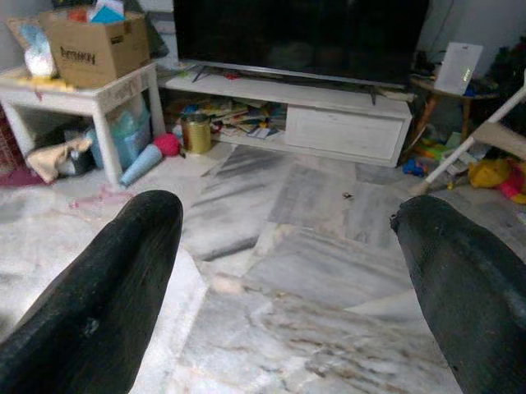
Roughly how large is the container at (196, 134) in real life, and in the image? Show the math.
Real size: about 18.4 cm
Opposite edges: (196, 114), (196, 153)
Apparent size = 153 - 114 = 39 px
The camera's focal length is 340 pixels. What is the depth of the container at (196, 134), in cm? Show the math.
Depth = focal length * real size / apparent size = 340 * 18.4 / 39 = 160.4 cm
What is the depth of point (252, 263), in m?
1.074
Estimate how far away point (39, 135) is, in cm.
148.0
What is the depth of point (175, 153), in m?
1.572
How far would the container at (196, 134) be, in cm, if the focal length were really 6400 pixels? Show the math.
Depth = focal length * real size / apparent size = 6400 * 18.4 / 39 = 3019.5 cm
